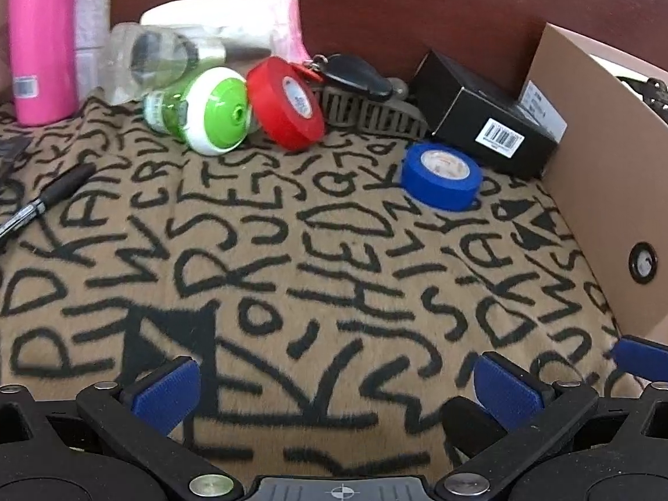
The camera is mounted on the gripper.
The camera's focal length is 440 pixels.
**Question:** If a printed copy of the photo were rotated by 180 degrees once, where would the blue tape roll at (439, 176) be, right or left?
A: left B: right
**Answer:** A: left

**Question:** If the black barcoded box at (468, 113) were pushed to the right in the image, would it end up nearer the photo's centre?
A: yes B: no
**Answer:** B: no

